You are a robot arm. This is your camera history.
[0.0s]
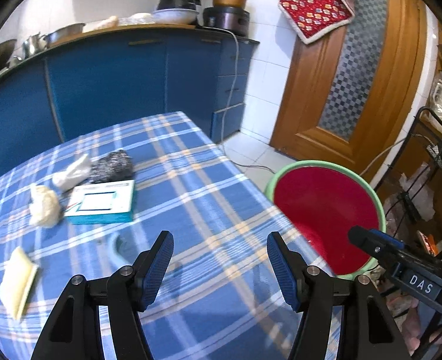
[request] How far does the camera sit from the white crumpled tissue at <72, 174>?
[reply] About 0.19 m.
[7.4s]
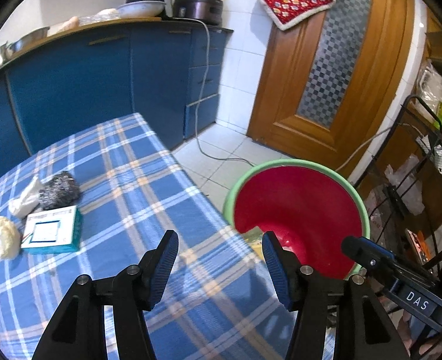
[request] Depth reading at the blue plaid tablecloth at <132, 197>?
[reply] About 0.20 m.
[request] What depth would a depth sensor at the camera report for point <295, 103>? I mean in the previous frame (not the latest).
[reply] About 1.07 m.
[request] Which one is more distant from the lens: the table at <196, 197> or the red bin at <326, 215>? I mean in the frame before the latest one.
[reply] The red bin.
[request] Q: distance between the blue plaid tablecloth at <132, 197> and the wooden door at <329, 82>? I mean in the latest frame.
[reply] About 1.17 m.
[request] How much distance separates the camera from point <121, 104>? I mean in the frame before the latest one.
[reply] About 0.56 m.
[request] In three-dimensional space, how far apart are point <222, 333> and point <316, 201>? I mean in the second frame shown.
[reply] About 0.32 m.
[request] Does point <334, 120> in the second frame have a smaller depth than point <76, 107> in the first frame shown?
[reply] No.
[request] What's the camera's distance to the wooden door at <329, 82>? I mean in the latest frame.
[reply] About 0.85 m.
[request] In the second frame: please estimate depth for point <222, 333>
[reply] About 0.11 m.
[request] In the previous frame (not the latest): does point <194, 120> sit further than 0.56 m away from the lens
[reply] Yes.
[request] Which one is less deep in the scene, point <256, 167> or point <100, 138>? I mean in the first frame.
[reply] Point <100, 138>.
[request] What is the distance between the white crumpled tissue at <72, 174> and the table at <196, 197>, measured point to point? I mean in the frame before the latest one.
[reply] About 0.18 m.
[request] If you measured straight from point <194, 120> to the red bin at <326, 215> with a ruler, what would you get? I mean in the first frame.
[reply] About 0.83 m.
